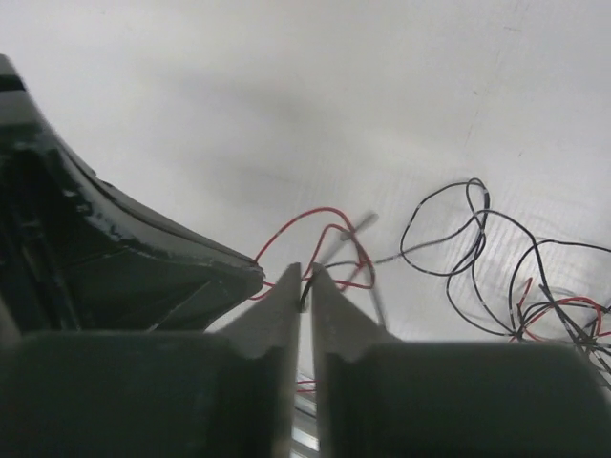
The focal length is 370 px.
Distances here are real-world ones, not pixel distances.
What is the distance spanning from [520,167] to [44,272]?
0.858 feet

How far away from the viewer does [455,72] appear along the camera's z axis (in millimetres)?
255

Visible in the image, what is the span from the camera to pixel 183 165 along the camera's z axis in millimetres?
307

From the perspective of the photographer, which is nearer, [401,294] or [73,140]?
[401,294]

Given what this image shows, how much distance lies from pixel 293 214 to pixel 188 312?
0.16 metres

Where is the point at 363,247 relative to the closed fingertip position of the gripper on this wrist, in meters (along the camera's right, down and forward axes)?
(0.040, -0.004, 0.119)

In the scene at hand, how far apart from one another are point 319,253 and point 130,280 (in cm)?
18.2

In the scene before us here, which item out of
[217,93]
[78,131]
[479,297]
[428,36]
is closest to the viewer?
[479,297]

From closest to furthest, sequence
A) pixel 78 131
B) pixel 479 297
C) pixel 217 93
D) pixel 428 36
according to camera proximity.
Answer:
pixel 479 297, pixel 428 36, pixel 217 93, pixel 78 131

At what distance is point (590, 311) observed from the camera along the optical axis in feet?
0.76

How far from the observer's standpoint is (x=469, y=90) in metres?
0.25

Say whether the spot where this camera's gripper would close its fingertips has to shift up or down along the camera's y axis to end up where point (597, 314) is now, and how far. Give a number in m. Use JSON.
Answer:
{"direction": "down", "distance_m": 0.037}

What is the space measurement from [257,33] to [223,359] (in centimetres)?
31.1

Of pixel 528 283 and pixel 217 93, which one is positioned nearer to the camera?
pixel 528 283

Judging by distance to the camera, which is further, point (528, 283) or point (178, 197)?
point (178, 197)

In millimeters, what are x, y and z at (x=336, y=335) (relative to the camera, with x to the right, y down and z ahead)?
(6, 23, 79)

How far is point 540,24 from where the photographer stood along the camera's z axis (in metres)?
0.24

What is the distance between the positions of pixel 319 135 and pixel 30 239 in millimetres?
229

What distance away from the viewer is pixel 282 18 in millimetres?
288

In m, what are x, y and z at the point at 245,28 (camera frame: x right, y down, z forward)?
(-0.051, -0.161, 0.296)

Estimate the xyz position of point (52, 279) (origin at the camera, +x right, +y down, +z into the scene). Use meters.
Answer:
(-0.055, 0.011, 0.078)

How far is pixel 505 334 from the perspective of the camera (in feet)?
0.80

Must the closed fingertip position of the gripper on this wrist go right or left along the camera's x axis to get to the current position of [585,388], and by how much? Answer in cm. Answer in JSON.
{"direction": "right", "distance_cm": 2.4}

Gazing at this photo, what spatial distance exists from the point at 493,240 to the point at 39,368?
260mm

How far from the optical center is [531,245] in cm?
24.1

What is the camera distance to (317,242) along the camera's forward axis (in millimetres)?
277

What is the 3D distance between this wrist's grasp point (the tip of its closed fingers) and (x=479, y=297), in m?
0.14
